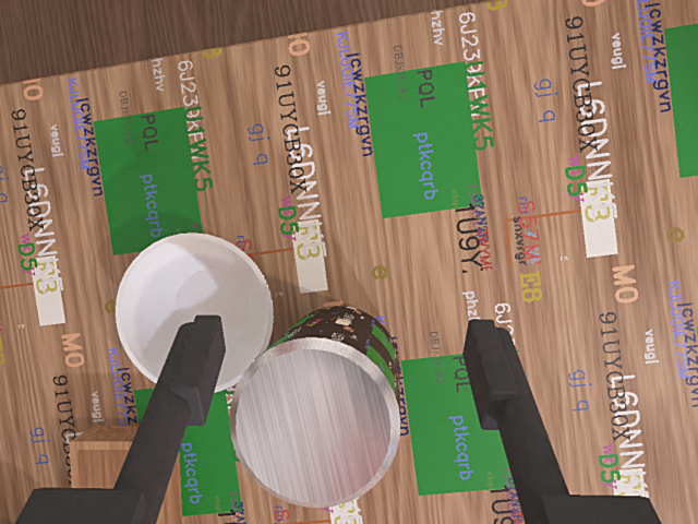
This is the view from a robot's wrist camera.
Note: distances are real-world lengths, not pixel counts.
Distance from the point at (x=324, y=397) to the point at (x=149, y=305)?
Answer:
156 mm
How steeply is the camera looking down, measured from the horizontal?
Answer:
84 degrees
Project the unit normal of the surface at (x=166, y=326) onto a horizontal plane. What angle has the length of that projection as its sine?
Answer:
44 degrees
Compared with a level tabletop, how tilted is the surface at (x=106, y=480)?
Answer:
0 degrees
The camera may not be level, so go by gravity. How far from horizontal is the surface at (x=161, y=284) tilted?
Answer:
48 degrees
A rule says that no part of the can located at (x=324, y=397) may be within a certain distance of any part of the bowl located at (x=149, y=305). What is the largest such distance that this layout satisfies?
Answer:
4 mm
